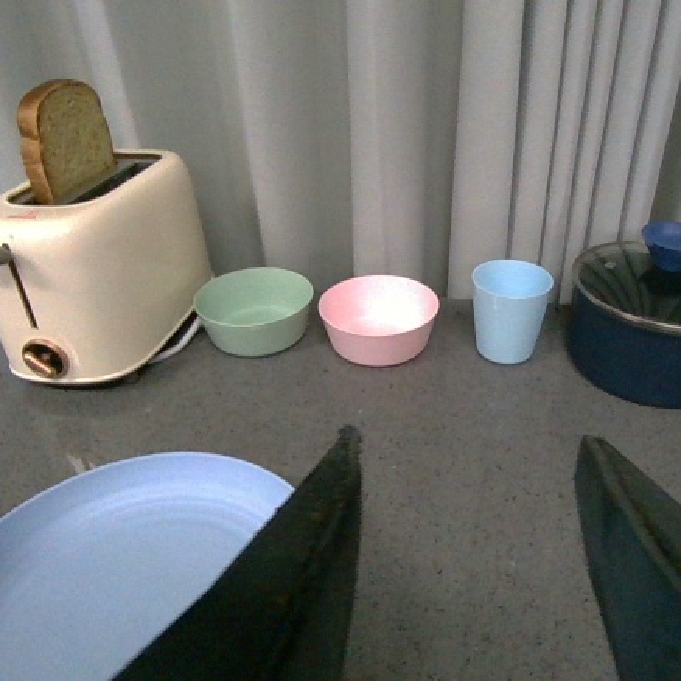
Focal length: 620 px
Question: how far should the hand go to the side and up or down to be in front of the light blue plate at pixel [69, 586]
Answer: Left 8.4 inches and down 10.1 inches

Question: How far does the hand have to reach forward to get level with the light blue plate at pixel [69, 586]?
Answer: 6.4 inches

